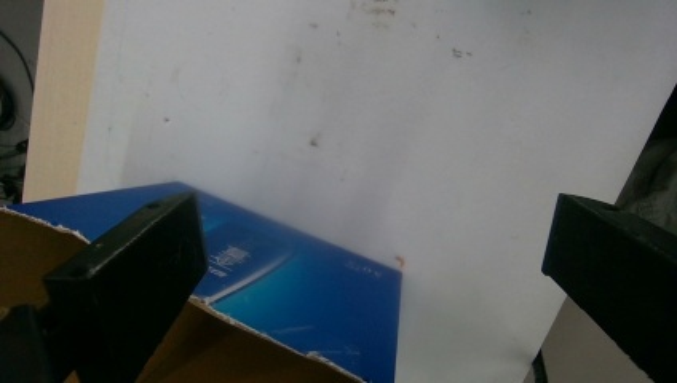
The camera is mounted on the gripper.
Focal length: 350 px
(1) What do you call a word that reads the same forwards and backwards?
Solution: A palindrome
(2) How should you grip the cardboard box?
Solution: Gently, so its sides don't crush.
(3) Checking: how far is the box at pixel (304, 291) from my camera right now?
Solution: about 235 mm
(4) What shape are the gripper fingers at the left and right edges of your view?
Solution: They are blocky, with flat faces and straight edges.
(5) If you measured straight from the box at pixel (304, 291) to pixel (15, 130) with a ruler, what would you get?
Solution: about 1524 mm
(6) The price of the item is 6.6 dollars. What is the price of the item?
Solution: 6.6 dollars
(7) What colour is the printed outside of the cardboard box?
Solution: The outside of the box is blue.
